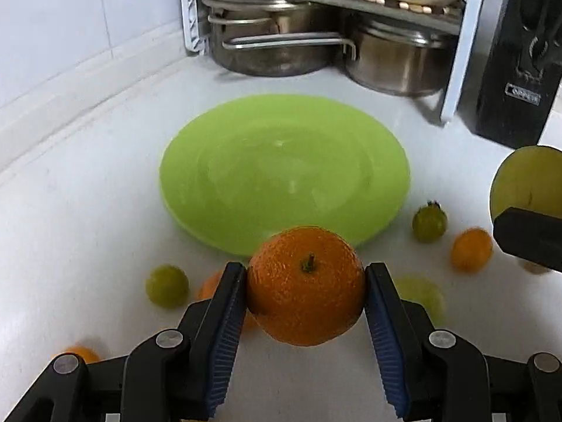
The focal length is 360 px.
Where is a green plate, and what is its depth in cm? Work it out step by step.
Location: (258, 167)
Endpoints: (160, 184), (406, 160)
Size in pixels = sqrt((406 - 160)^2 + (184 - 160)^2) = 247 px
True size ≈ 21.6 cm
Distance = focal length * true size / size in pixels = 360 * 21.6 / 247 = 31.5 cm
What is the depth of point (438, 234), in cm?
26.1
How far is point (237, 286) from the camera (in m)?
0.10
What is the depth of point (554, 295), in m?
0.23
